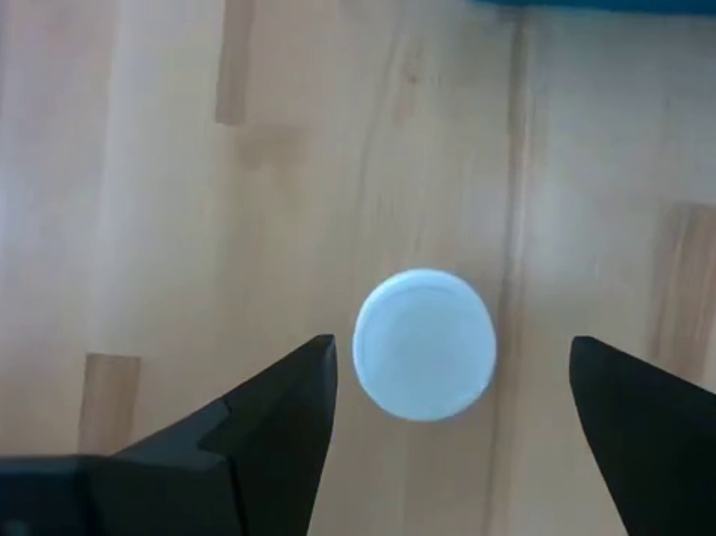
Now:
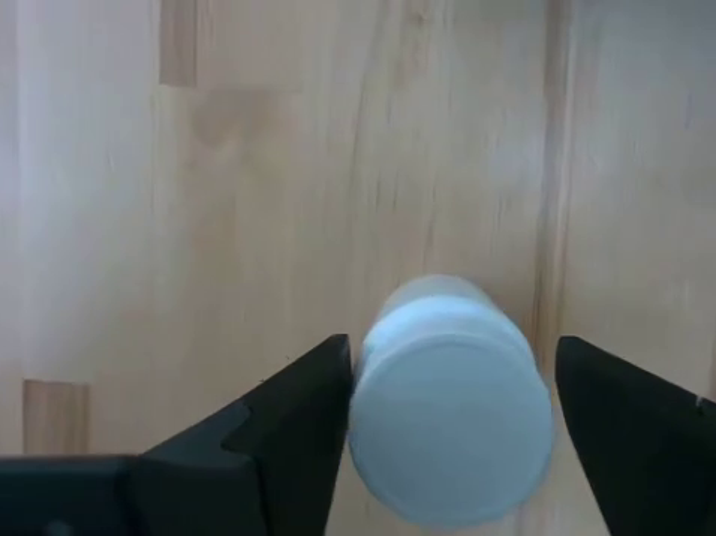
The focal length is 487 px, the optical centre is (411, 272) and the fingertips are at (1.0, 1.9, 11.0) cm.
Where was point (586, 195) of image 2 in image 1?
[541, 211]
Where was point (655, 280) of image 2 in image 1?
[597, 277]
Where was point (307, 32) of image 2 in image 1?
[329, 87]
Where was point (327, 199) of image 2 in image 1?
[339, 213]
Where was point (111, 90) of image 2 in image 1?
[177, 126]
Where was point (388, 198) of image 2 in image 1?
[386, 212]
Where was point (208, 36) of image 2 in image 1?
[255, 88]
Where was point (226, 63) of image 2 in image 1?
[266, 106]
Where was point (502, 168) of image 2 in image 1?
[475, 190]
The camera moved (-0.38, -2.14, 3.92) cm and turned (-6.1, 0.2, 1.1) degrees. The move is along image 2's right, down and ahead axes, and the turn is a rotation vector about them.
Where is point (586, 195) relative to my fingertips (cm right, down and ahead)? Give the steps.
Same point in image 1: (541, 211)
Lens distortion: small
Without the rotation = (541, 211) rotated by (6.1, -0.2, -1.1) degrees = (540, 155)
Disparity in x = 540 - 586 = -46 px
Pixels from centre = 540 - 411 = 129 px
Depth = (focal length × move right - pixels from centre × move ahead) / disparity = (487 × (-0.38) - 129 × 3.92) / (-46) = (-185.06 - 505.68) / (-46) = -690.74 / (-46) = 15.0 cm
Right of the camera = (x - centre x) × depth / focal length = (586 - 411) × 15.0 / 487 = 5.4 cm
Down from the camera = (y - centre y) × depth / focal length = (195 - 272) × 15.0 / 487 = -2.4 cm
From the fingertips = (right, down, depth) - fingertips = (5.4, -2.4, 15.0) - (1.0, 1.9, 11.0) = (4.4, -4.3, 4.0) cm
Between the fingers? no
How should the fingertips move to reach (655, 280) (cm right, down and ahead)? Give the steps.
Same point in image 1: (597, 277)
Lens distortion: small
Without the rotation = (597, 277) rotated by (6.1, -0.2, -1.1) degrees = (596, 221)
Disparity in x = 596 - 655 = -59 px
Pixels from centre = 596 - 411 = 185 px
Depth = (focal length × move right - pixels from centre × move ahead) / disparity = (487 × (-0.38) - 185 × 3.92) / (-59) = (-185.06 - 725.2) / (-59) = -910.26 / (-59) = 15.4 cm
Right of the camera = (x - centre x) × depth / focal length = (655 - 411) × 15.4 / 487 = 7.7 cm
Down from the camera = (y - centre y) × depth / focal length = (280 - 272) × 15.4 / 487 = 0.3 cm
From the fingertips = (right, down, depth) - fingertips = (7.7, 0.3, 15.4) - (1.0, 1.9, 11.0) = (6.7, -1.6, 4.4) cm
Between the fingers? no
